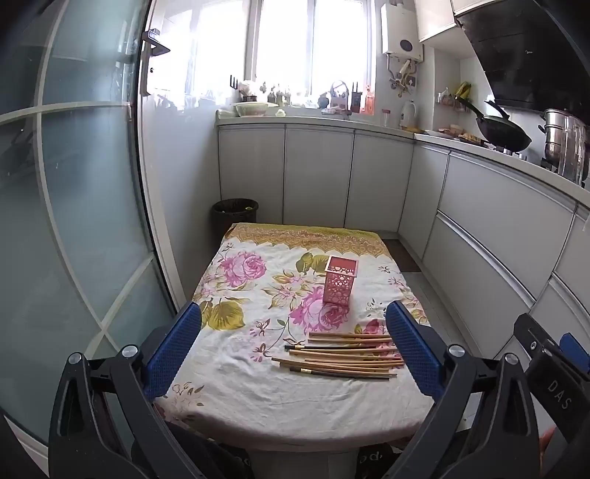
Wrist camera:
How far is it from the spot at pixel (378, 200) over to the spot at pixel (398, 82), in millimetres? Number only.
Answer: 1083
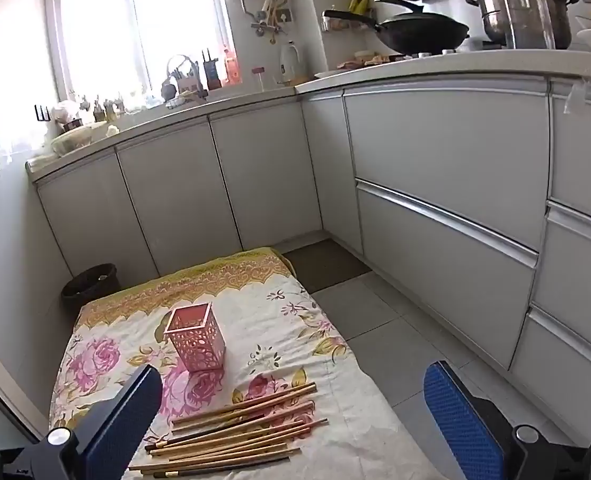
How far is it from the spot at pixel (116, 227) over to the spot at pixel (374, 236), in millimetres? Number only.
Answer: 1038
